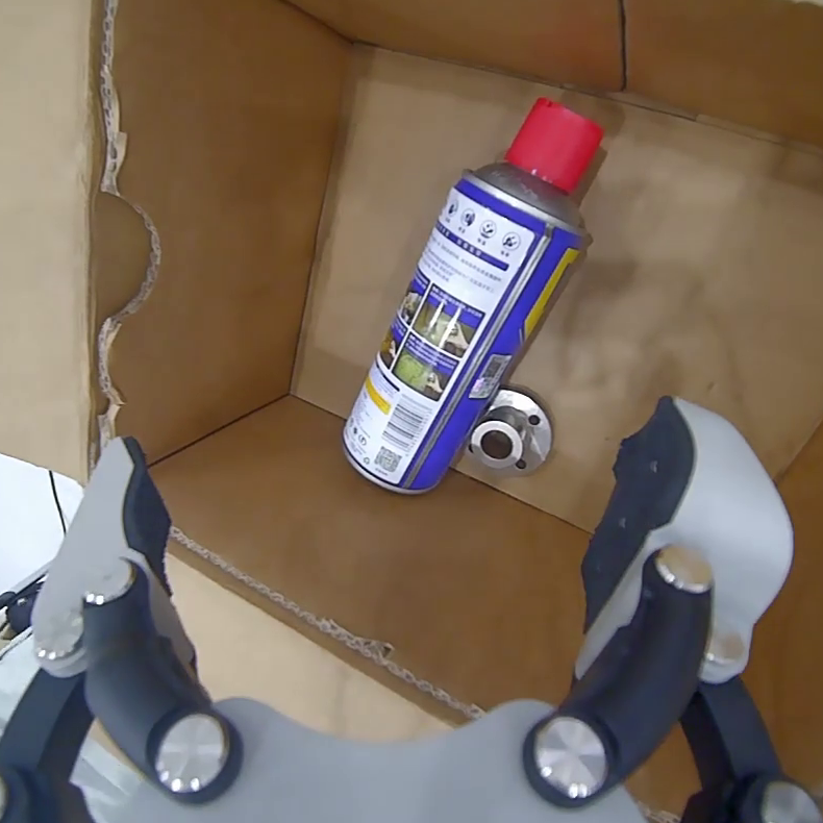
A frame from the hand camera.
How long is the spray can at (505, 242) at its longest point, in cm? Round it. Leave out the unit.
19
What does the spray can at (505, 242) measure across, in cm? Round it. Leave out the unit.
6
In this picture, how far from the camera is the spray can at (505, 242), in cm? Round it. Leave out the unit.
20
